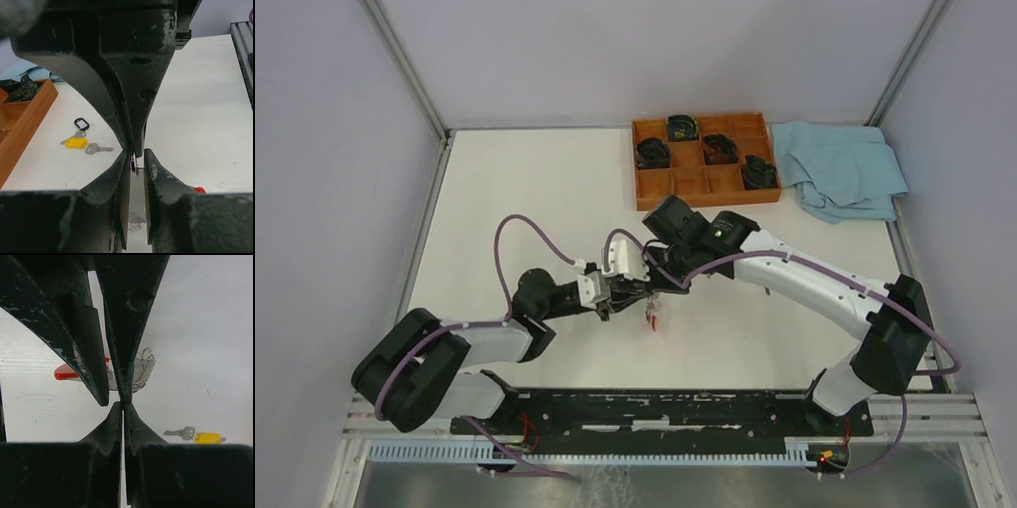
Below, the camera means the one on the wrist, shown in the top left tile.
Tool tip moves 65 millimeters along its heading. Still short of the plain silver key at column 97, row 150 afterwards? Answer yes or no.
Yes
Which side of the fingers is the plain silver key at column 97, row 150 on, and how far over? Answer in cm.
Left 7.4 centimeters
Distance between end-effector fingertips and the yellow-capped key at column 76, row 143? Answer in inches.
10.7 inches
